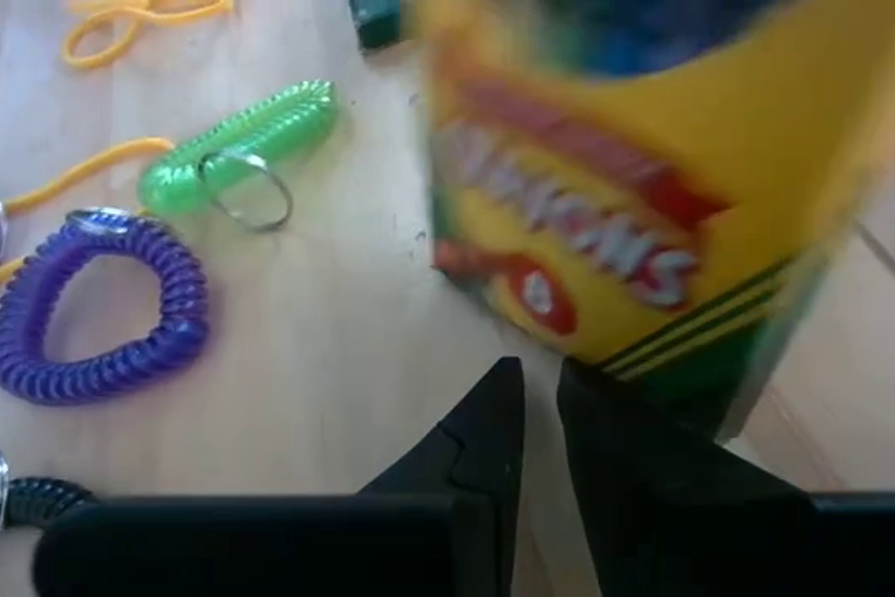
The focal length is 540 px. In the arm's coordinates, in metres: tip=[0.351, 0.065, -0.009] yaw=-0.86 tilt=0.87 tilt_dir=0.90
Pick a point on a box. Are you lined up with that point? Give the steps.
Box: pixel (640, 216)
Going straight down, the gripper lands at: (556, 391)
Offset right in the picture ~ 0.018 m
Offset up in the picture ~ 0.008 m
Picture right, in the arm's axes = (cos(yaw), sin(yaw)) = (cos(-0.86), sin(-0.86)) = (0.652, -0.758)
Picture up, in the arm's axes = (-sin(yaw), cos(yaw)) = (0.758, 0.652)
Move = offset right * picture right + offset up * picture up = 0.018 * (0.652, -0.758) + 0.008 * (0.758, 0.652) = (0.018, -0.008) m
Goal = tip + move = (0.351, 0.065) + (0.018, -0.008) = (0.369, 0.057) m
Distance to move = sqrt(0.018**2 + (-0.008)**2) = 0.01970 m
Lined up (within 0.02 m)? 0.01970 < 0.02, so yes
